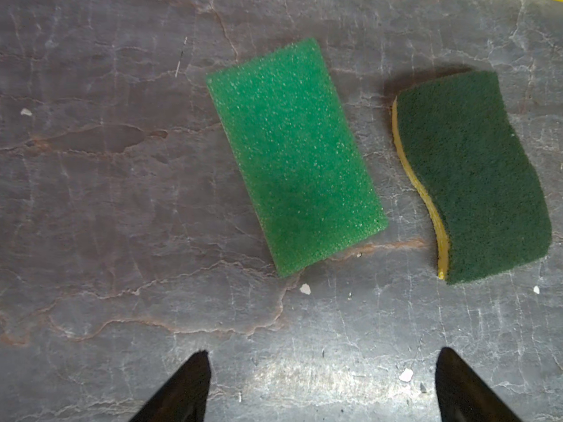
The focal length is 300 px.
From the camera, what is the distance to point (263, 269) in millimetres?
186

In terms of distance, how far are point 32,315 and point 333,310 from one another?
0.552 ft

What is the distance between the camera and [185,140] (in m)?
0.19

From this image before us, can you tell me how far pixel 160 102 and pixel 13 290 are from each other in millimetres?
127

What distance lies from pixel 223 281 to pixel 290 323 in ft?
0.15

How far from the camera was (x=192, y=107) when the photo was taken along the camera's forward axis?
7.52 inches

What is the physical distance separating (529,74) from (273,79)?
17.9 cm

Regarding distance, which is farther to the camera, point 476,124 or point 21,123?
point 21,123

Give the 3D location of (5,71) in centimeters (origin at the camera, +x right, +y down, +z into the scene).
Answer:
(-15.8, -7.7, 19.5)

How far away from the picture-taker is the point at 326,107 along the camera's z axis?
16.8 centimetres

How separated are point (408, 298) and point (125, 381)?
0.560 ft

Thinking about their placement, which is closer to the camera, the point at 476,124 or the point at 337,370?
the point at 476,124

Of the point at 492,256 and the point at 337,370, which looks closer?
the point at 492,256

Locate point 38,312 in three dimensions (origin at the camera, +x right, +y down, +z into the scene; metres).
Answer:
(-0.132, 0.052, 0.190)

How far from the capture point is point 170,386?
8.4cm

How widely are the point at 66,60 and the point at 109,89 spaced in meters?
0.03

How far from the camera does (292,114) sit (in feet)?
0.55

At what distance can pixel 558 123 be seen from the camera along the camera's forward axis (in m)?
0.18

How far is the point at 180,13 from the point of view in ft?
0.63

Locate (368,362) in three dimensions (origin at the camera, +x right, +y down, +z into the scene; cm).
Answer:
(5.4, 8.7, 18.1)

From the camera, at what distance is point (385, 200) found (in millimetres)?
185
